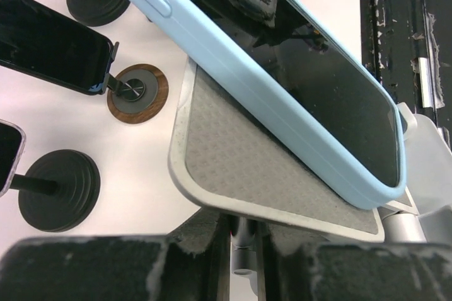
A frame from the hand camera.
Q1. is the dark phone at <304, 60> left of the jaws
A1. no

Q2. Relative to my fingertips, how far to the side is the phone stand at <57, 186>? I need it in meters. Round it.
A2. left 0.25

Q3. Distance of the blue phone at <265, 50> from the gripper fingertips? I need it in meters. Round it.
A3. 0.08

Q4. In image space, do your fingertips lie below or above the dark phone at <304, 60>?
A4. below

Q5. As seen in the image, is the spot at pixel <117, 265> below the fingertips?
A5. yes

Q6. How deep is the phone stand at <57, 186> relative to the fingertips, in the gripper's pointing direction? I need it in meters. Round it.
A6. 0.11

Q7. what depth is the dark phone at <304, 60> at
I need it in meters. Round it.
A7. 0.10

